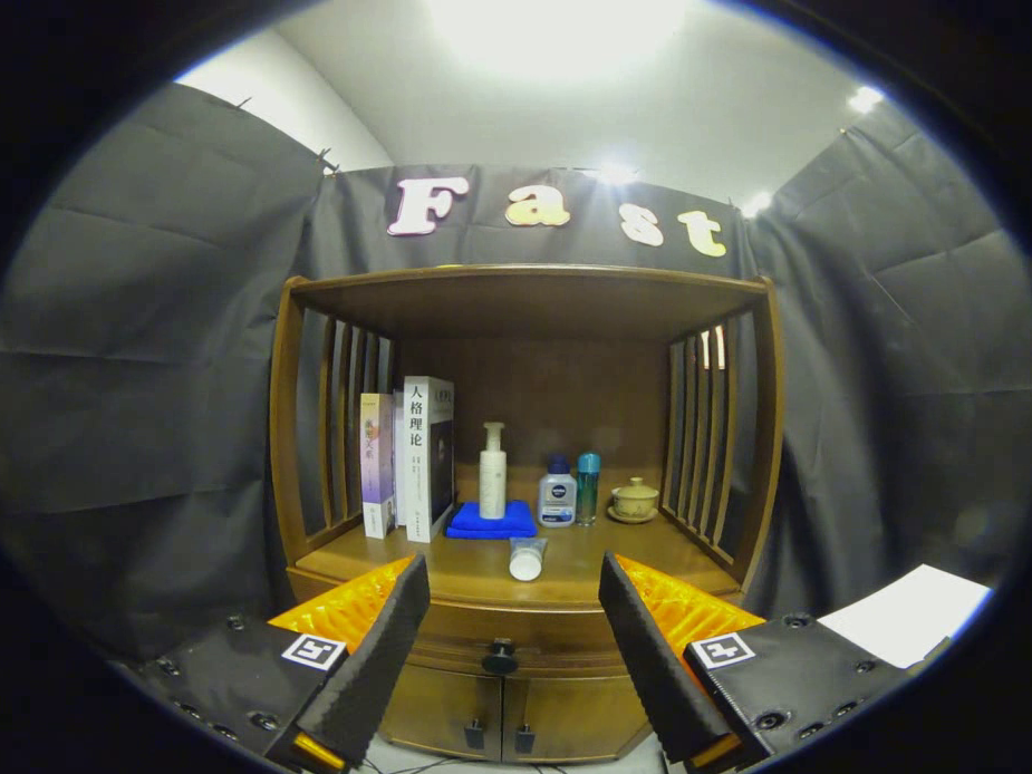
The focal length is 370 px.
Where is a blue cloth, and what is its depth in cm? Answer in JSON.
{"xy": [470, 525], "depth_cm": 52.4}
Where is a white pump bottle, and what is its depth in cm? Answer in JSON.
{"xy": [494, 458], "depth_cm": 57.9}
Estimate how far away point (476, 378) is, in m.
0.687
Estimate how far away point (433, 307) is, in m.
0.452
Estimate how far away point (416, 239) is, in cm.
108.5
